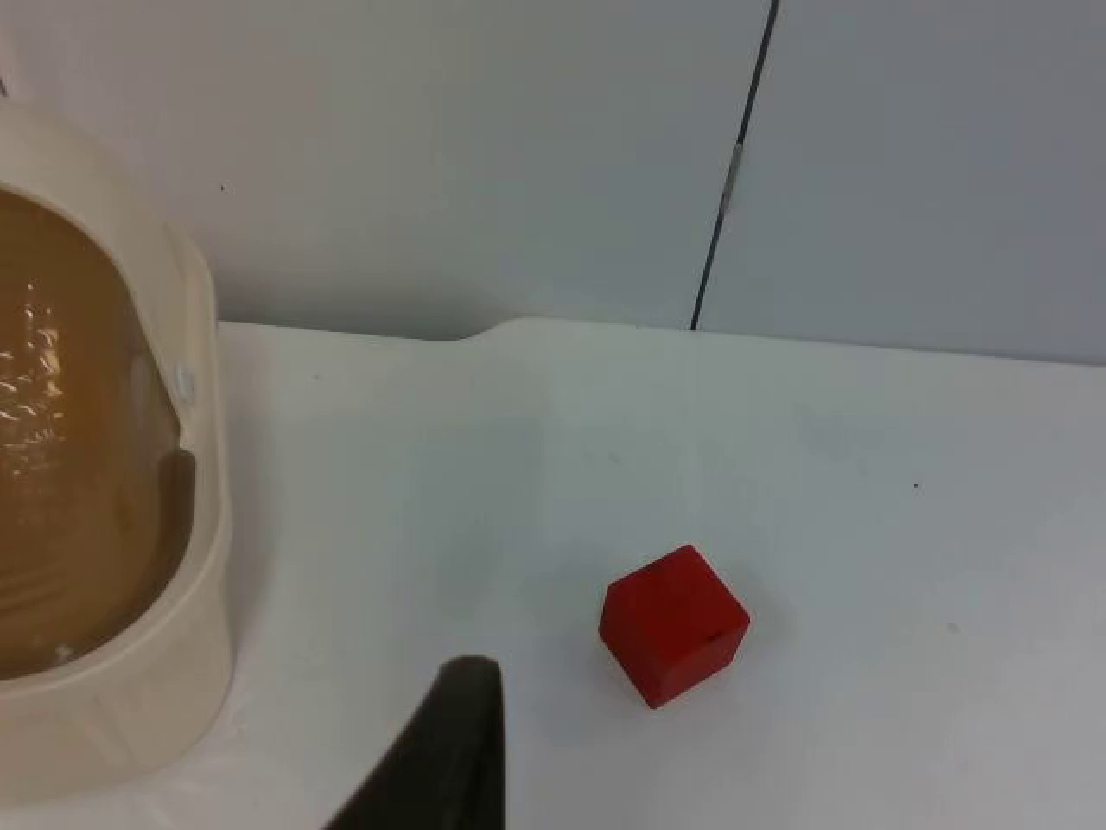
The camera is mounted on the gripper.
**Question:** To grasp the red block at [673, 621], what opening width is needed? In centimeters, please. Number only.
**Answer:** 6.8

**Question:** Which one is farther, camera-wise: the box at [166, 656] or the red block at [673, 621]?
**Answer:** red block

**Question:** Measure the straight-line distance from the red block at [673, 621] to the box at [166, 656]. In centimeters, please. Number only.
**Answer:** 22.5

